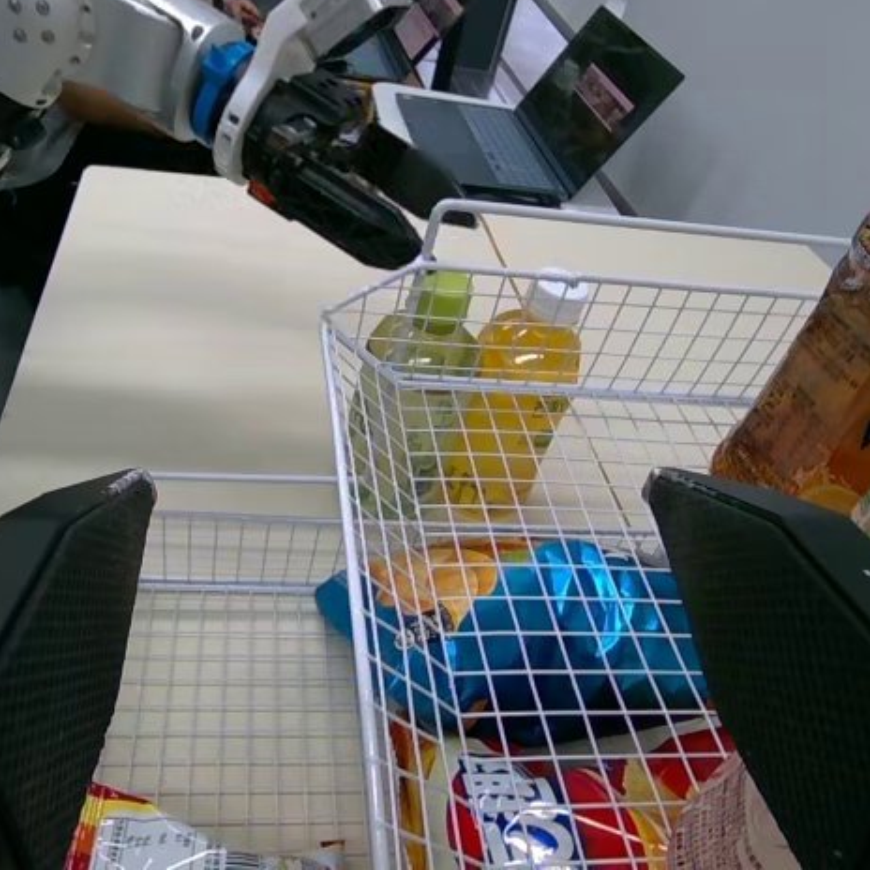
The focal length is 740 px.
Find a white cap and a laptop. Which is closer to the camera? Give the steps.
White cap: pixel (554, 302), depth ~ 35.0 cm
Laptop: pixel (531, 152), depth ~ 108.1 cm
Compare the depths: 35.0 < 108.1
Answer: white cap
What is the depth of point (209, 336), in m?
0.515
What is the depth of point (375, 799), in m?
0.143
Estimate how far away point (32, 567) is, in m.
0.067
